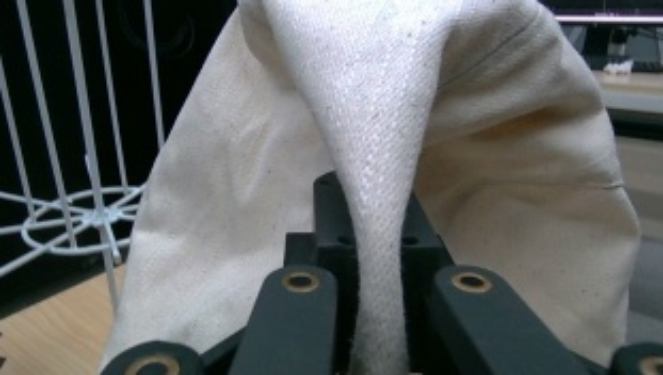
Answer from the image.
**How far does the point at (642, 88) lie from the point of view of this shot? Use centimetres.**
Depth: 120.0 cm.

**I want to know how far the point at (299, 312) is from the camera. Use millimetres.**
Roughly 65 mm from the viewpoint.

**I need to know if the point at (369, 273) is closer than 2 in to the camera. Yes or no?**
no

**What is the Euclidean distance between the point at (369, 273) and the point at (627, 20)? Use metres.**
Estimated: 1.778 m.

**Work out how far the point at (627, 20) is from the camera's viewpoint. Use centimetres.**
About 148.9 cm.

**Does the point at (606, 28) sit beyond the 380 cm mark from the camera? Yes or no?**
no

